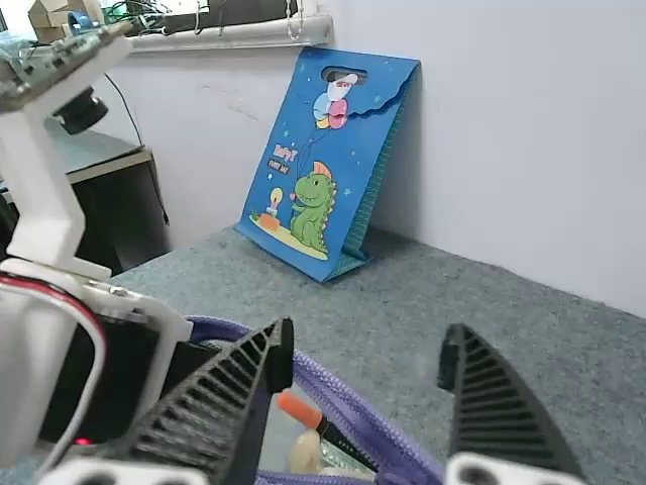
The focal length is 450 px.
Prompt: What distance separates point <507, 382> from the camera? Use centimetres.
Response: Looks like 9.7cm.

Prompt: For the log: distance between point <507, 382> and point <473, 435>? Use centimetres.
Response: Straight line: 1.8cm.

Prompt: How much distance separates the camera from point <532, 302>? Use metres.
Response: The camera is 0.463m from point <532, 302>.

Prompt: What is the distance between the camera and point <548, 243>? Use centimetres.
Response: I'd say 47.1cm.

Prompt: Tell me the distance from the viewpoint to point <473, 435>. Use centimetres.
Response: 8.4cm, roughly.

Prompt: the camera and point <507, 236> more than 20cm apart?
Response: yes

